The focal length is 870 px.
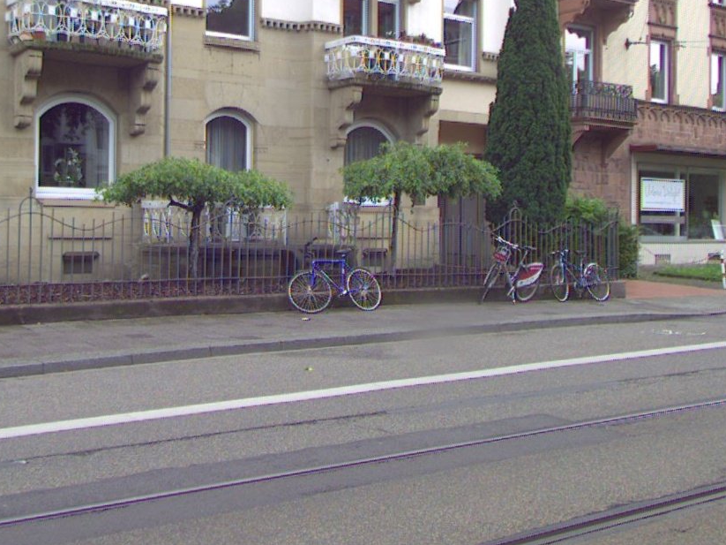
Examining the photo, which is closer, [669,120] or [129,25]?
[129,25]

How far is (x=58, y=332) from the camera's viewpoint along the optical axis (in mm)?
9896

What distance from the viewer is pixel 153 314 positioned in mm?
11737

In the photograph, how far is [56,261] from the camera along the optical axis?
1646 cm

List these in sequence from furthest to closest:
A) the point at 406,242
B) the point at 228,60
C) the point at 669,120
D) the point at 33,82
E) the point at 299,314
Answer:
the point at 669,120
the point at 406,242
the point at 228,60
the point at 33,82
the point at 299,314

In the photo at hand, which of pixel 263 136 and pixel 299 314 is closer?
pixel 299 314

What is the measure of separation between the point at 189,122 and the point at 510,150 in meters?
6.82

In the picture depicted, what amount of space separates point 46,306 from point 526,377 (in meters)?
5.91

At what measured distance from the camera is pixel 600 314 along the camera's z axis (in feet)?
49.3

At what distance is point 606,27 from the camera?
92.7 feet

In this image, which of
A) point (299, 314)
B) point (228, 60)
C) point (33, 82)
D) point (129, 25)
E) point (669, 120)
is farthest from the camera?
point (669, 120)

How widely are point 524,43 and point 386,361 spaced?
10.3 m

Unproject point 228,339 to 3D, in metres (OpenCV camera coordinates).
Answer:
(-1.55, 0.74, 9.89)

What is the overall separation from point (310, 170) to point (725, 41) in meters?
19.1

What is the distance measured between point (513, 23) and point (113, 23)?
312 inches

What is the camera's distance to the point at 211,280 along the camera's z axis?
14618mm

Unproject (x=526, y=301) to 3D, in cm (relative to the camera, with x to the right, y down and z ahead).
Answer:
(271, 45, 1575)

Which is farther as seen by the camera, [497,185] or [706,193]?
[706,193]

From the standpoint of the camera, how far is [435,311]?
539 inches

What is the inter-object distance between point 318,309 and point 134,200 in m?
6.49

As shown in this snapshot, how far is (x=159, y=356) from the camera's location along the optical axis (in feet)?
30.2

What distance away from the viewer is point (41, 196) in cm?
1623

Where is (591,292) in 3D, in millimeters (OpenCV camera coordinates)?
(4248, 338, 17710)
